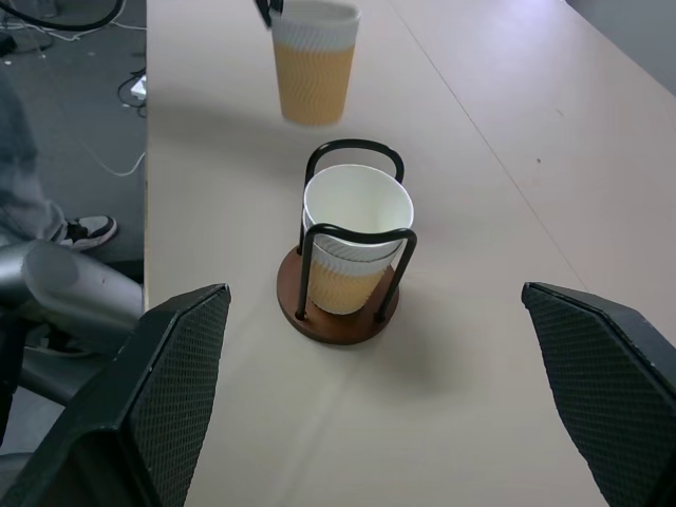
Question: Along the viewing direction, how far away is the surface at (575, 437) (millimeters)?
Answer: 82

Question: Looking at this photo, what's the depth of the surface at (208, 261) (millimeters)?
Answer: 359

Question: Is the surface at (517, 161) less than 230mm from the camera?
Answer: no

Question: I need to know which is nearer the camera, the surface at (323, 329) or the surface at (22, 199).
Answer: surface at (323, 329)

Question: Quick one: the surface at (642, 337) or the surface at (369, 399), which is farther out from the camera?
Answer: surface at (369, 399)

